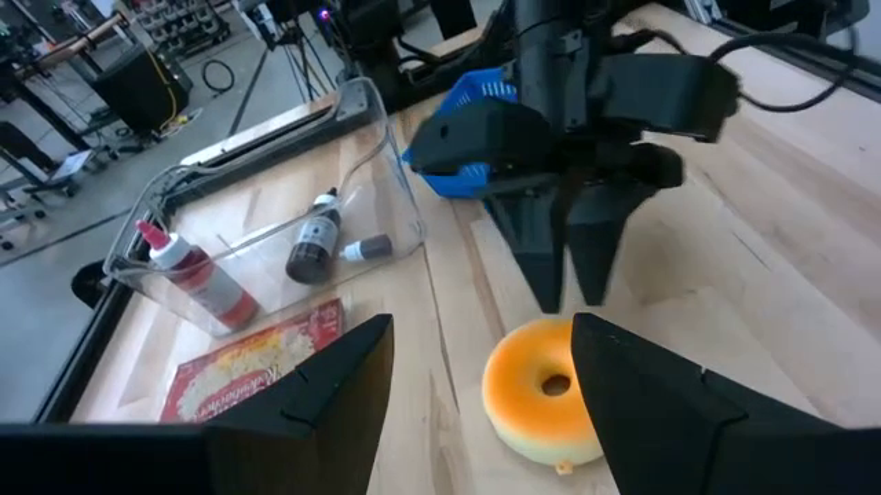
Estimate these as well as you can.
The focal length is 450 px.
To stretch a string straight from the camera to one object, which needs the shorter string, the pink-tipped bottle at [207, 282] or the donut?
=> The donut
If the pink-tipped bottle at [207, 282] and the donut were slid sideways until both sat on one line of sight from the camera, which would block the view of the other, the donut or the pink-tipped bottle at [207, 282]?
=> The donut
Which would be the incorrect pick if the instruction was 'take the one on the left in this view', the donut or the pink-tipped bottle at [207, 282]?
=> The donut
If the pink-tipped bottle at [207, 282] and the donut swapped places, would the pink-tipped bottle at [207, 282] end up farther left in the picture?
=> No
